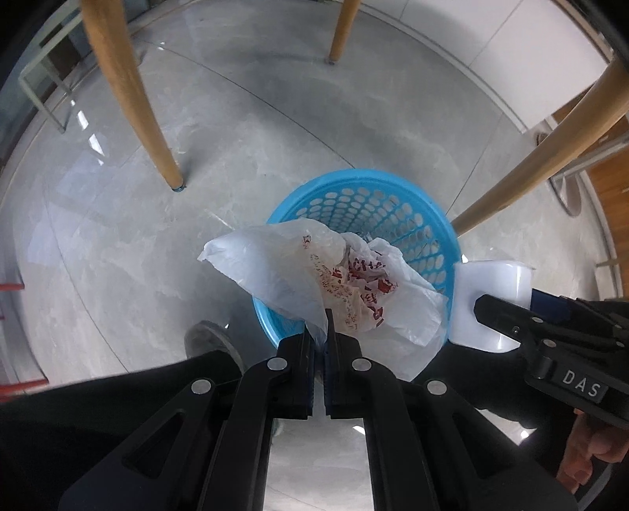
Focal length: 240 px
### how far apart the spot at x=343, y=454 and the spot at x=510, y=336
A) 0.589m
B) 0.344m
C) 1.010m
A

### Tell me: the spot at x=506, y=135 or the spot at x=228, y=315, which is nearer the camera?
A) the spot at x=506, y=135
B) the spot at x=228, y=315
B

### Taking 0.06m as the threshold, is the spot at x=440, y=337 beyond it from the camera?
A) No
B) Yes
B

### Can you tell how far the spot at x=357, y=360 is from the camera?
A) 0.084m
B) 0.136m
A

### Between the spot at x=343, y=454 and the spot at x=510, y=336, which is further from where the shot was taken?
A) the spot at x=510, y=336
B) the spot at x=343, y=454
B

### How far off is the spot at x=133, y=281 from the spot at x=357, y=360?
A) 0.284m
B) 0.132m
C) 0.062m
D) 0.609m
D

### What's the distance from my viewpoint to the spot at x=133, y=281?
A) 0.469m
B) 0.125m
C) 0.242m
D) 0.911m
A

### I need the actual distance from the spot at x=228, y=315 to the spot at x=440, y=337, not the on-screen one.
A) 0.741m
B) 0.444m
B

